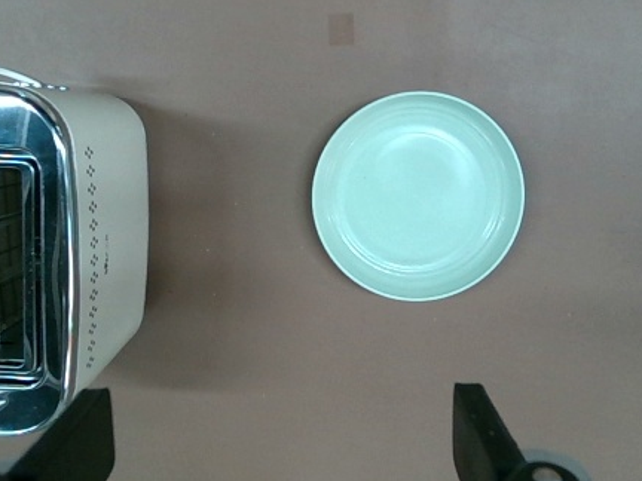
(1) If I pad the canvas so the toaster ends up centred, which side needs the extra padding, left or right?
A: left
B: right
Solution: A: left
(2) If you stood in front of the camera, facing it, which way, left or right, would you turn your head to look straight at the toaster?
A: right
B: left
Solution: A: right
